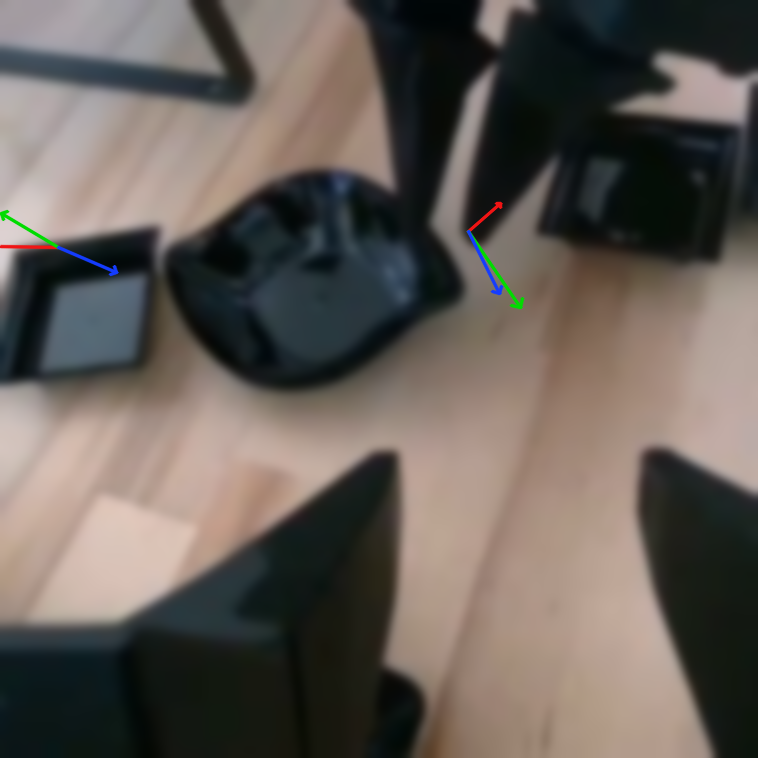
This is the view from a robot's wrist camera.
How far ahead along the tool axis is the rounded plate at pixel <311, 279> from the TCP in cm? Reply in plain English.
Approximately 16.1 centimeters.
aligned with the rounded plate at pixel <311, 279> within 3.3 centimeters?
No.
